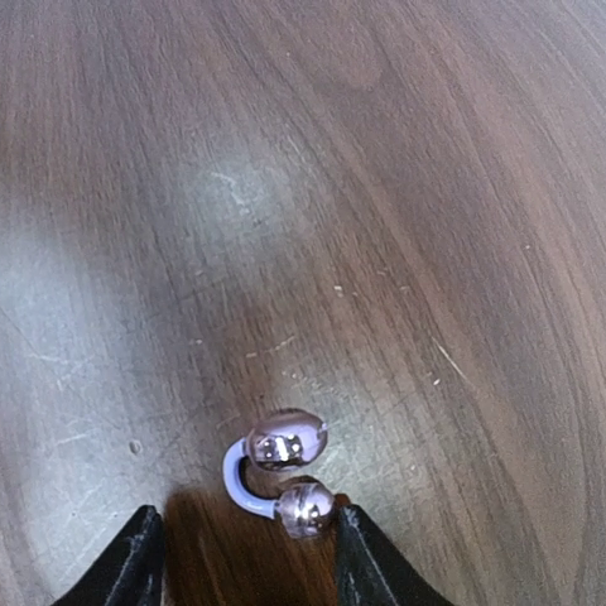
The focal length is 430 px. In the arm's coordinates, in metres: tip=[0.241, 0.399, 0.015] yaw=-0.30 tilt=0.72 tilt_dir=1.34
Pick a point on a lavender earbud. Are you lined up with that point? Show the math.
Lavender earbud: at (288, 441)
Where the gripper would land if it went straight down: (250, 526)
Error right in the image ≈ 0.010 m
Error up in the image ≈ 0.022 m
Image right, in the arm's axes = (cos(yaw), sin(yaw)) = (cos(-0.30), sin(-0.30)) = (0.955, -0.296)
Image up, in the arm's axes = (-sin(yaw), cos(yaw)) = (0.296, 0.955)
Move = error right · image right + error up · image up = 0.010 · (0.955, -0.296) + 0.022 · (0.296, 0.955) = (0.016, 0.018) m
Target = tip + move = (0.241, 0.399) + (0.016, 0.018) = (0.257, 0.417) m
Length of the move = √(0.016² + 0.018²) = 0.024 m
Lined up (within 0.02 m)? 0.024 ≥ 0.02, so no
